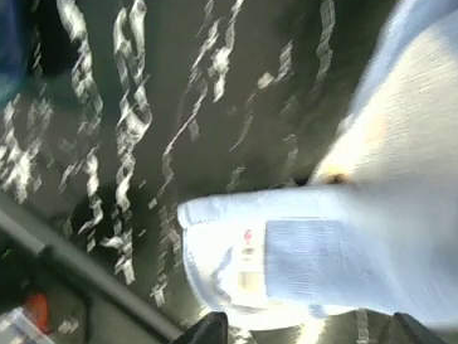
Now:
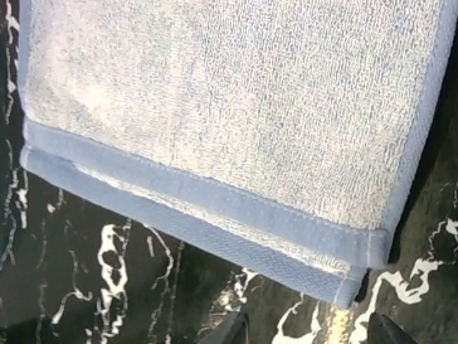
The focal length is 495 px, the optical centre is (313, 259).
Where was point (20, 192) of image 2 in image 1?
[219, 52]
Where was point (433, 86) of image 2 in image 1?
out of view
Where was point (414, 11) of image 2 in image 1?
out of view
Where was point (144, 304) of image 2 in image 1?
hidden
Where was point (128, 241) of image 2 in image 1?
hidden
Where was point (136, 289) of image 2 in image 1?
hidden
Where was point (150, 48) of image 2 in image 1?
out of view
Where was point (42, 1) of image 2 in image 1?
out of view
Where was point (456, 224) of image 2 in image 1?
out of view
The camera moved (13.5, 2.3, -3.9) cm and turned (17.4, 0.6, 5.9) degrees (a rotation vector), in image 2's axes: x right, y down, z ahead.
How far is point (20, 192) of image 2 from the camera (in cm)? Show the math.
Same point in image 1: (219, 52)
Lens distortion: small
Without the rotation = (219, 52) rotated by (-17.4, -0.6, -5.9) degrees = (209, 223)
Shift in x = 209 - 20 = 189 px
Pixels from centre = 209 - 313 = -104 px
Depth = (focal length * move right - pixels from centre * move ahead) / shift = (495 * 13.5 - (-104) * (-3.9)) / 189 = (6682.5 - 405.6) / 189 = 6276.9 / 189 = 33.2 cm
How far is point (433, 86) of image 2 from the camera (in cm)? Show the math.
Same point in image 1: out of view, so can't triangulate
Estimated depth ~ 17.9 cm
